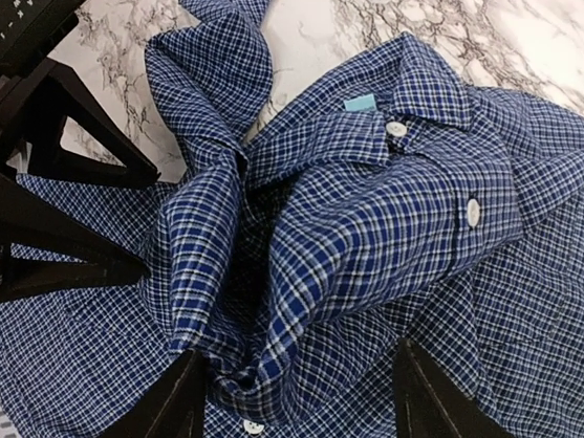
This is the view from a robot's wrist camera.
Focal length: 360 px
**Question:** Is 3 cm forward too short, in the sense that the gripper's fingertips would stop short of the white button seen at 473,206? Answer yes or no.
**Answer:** yes

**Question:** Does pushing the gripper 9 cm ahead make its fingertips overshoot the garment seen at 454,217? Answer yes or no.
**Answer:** yes

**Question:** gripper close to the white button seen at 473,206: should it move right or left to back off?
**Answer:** left

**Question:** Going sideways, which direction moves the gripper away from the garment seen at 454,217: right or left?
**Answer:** left

